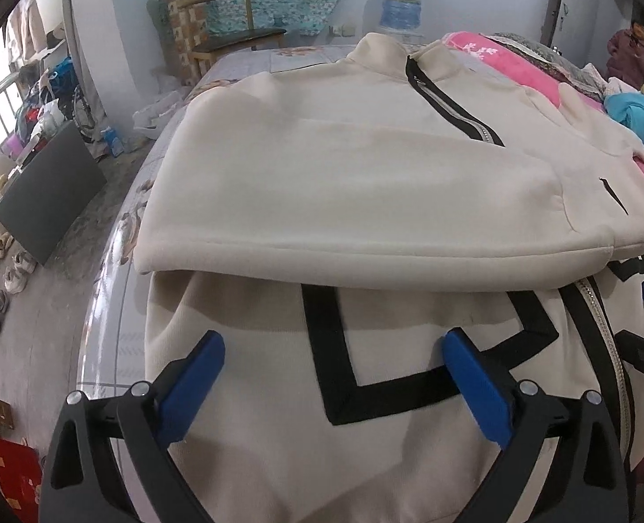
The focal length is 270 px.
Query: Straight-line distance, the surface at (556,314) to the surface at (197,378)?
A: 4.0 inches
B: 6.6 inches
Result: B
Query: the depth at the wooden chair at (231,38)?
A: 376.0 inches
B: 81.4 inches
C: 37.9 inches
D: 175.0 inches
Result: C
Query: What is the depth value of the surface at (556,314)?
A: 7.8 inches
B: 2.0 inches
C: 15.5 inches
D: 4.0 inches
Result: D
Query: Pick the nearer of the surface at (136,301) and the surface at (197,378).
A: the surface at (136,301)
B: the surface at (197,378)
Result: B
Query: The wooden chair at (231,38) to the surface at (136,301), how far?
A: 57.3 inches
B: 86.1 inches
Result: A
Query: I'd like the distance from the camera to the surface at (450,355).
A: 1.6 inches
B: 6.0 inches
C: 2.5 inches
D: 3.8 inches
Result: D
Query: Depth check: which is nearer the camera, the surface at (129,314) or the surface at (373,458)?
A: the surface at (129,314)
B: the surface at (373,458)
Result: B
